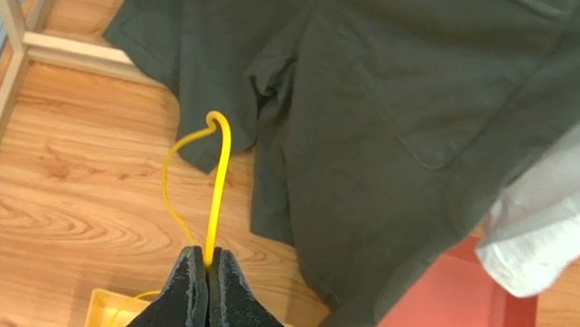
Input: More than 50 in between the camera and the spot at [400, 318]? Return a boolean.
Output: false
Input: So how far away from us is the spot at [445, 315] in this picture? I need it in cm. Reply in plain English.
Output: Relative to the camera, the spot at [445, 315] sits at a depth of 62.3 cm.
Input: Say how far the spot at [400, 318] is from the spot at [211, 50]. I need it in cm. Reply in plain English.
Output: The 3D distance between the spot at [400, 318] and the spot at [211, 50] comes to 33.7 cm.
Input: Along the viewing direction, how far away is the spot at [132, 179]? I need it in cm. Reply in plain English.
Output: The z-distance from the camera to the spot at [132, 179] is 60.7 cm.
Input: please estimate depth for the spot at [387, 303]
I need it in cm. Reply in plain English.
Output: In this image, the depth of the spot at [387, 303] is roughly 45.6 cm.
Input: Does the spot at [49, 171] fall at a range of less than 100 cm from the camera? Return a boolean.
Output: true
